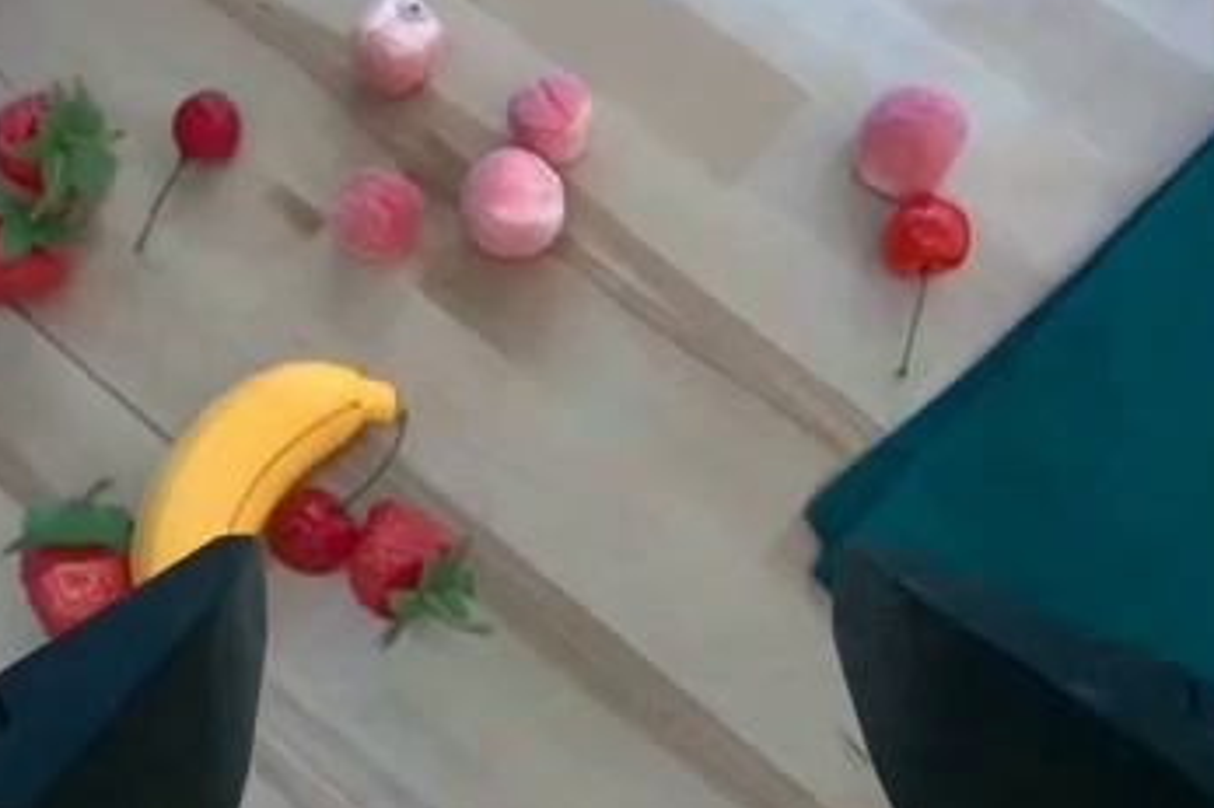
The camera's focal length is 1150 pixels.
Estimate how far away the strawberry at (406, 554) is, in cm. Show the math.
Real size ≈ 3.5 cm
Edges: (394, 502), (422, 621)
Apparent size = √((422 - 394)² + (621 - 502)²) = 122 px
Depth = focal length × real size / apparent size = 1150 × 3.5 / 122 = 33.0 cm
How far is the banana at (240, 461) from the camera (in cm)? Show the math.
Real size ≈ 7.8 cm
Edges: (135, 548), (348, 372)
Apparent size = √((348 - 135)² + (548 - 372)²) = 276 px
Depth = focal length × real size / apparent size = 1150 × 7.8 / 276 = 32.5 cm
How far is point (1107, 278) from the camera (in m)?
0.345
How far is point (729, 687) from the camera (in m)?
0.335
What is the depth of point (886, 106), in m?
0.348
